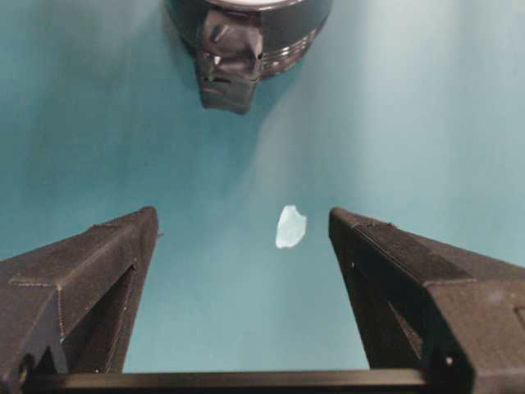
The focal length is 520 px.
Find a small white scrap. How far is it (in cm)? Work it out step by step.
Pixel: (292, 222)
Edge pixels: (289, 247), (294, 205)
Span in the image = sqrt((294 - 289)^2 + (247 - 205)^2) = 42 px
True span ≈ 1.8 cm
Distance = focal length * true span / span in the image = 520 * 1.8 / 42 = 22.3 cm
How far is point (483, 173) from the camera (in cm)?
23.4
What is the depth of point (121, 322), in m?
0.133
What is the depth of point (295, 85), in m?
0.238
